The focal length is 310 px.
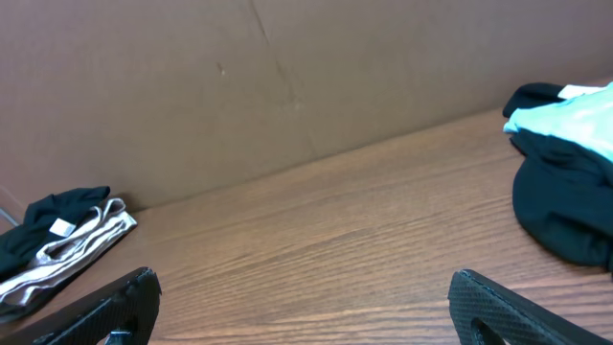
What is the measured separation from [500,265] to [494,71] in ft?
1.27

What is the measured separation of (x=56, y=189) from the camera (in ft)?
2.55

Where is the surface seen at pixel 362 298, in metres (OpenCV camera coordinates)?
(0.059, 0.128, 0.311)

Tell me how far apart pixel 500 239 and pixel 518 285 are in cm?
5.8

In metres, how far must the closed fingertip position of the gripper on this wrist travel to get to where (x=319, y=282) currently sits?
0.27

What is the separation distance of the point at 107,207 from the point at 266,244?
434 millimetres

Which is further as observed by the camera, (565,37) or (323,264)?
(565,37)

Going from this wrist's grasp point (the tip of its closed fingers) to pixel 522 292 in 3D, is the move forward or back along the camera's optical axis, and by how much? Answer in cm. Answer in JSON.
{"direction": "forward", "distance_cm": 16.2}

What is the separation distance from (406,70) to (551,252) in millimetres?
365

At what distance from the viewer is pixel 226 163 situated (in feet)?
2.21

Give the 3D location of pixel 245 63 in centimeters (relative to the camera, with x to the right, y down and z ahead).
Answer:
(-10.3, -19.2, 55.4)

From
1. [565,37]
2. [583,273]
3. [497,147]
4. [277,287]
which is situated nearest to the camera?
[583,273]

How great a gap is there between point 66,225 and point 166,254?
24.5 centimetres

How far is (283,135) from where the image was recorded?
62.6 centimetres

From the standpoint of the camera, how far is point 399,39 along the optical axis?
51.5 centimetres

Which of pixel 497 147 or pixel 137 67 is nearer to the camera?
pixel 497 147

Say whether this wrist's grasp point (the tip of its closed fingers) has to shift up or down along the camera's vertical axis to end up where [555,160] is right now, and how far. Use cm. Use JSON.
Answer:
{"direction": "up", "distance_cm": 4.7}

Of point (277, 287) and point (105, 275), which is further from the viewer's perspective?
point (105, 275)

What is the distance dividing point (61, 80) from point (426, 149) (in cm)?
70.2

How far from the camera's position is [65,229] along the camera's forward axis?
1.990 ft

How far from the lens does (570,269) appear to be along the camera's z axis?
10.18 inches

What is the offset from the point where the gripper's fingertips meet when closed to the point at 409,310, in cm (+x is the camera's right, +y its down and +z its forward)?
(9.7, 9.1, 18.6)

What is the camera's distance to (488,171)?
0.41 metres

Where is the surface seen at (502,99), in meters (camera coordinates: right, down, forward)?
(0.358, -0.130, 0.555)

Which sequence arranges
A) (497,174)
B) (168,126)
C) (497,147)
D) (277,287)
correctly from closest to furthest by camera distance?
(277,287), (497,174), (497,147), (168,126)

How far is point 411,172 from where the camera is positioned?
478mm

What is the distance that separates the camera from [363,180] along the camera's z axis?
1.677 feet
